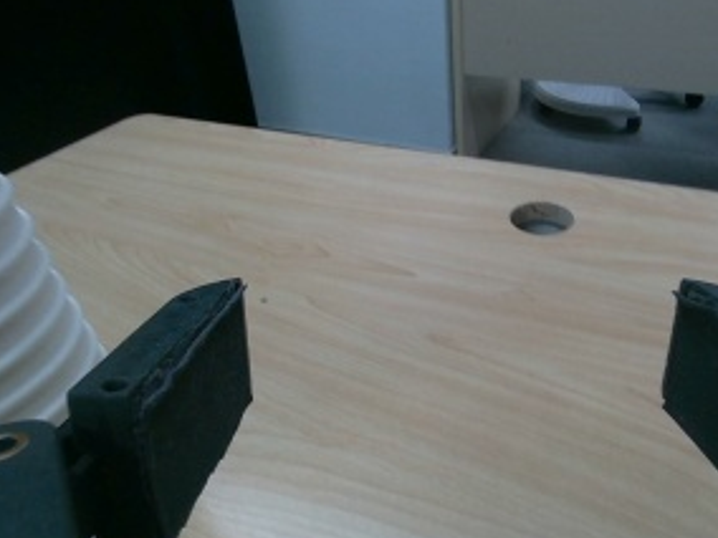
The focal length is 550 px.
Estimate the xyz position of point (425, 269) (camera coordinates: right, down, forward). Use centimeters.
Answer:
(4.8, 0.0, 38.9)

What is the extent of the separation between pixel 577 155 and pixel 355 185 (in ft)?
4.70

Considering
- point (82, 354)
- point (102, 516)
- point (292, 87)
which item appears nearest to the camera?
point (102, 516)

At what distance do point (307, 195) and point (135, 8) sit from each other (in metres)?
1.34

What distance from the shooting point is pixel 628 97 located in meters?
1.81

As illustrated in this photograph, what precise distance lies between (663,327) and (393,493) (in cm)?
18.9

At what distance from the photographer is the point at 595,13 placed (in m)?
1.28

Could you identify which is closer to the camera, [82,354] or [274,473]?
[82,354]

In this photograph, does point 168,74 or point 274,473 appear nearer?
point 274,473

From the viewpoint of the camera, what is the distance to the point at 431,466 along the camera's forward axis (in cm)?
26.2

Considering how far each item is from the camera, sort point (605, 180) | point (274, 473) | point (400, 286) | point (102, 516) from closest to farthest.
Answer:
point (102, 516) < point (274, 473) < point (400, 286) < point (605, 180)

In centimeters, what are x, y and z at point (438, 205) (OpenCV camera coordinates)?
(6.8, -5.3, 45.7)

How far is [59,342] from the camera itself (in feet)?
0.68

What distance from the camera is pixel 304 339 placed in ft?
1.14

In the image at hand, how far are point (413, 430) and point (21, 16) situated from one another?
59.00 inches

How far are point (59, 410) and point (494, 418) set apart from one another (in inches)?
7.58

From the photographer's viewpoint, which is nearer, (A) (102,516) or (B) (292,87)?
(A) (102,516)

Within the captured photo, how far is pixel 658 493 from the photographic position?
0.23 m

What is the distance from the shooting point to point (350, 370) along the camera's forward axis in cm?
32.1

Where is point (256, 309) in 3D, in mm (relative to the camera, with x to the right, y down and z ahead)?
(-68, 27, 378)

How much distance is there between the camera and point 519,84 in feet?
6.65

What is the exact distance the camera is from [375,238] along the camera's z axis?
429 millimetres

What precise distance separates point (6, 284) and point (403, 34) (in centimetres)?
154.7
